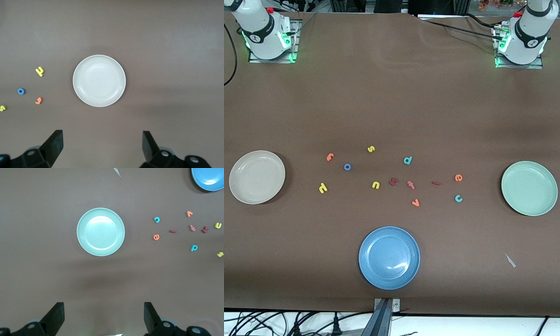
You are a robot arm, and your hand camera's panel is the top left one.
Before the grasp: does the beige plate located at 99,80 fit within a 12 cm grip aperture? Reply YES or NO.

NO

The beige plate located at 99,80 — depth? I need it in cm.

52.6 cm

